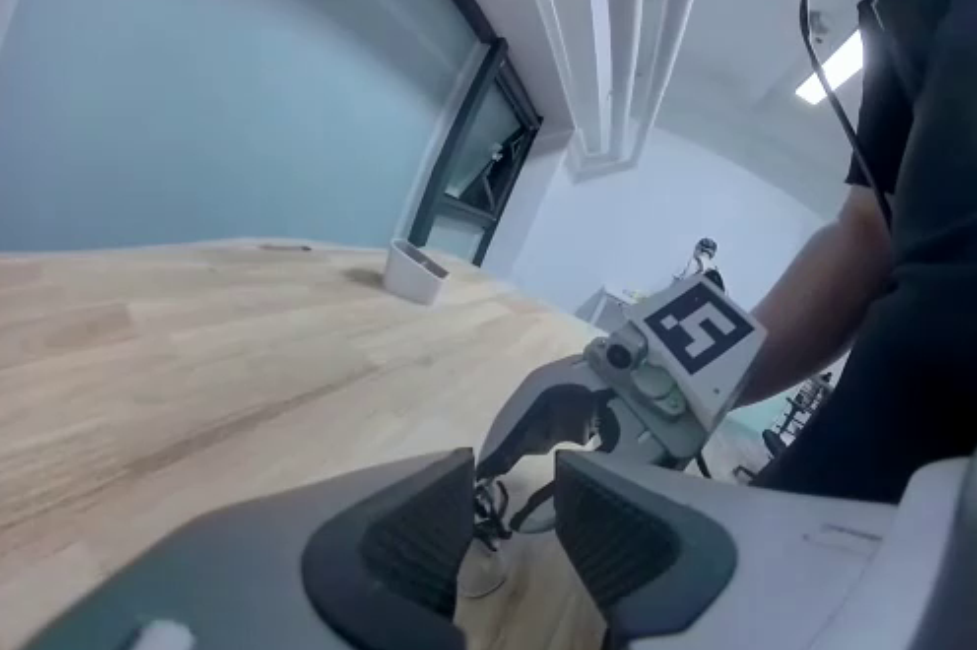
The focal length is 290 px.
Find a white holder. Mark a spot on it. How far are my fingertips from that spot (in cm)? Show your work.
Where the fingertips would meet: pixel (533, 442), depth ≈ 11.0 cm
White holder: pixel (416, 270), depth ≈ 55.7 cm
Forward = object depth - fingertip depth = 55.7 - 11.0 = 44.7 cm
Right of the fingertips ≈ -19.6 cm
Down from the fingertips ≈ -12.2 cm
Total distance = √(forward² + right² + down²) = √(44.7² + (-19.6)² + (-12.2)²) = 50.3 cm
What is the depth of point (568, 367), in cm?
21.8
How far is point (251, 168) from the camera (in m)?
0.70
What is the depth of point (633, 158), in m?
2.88
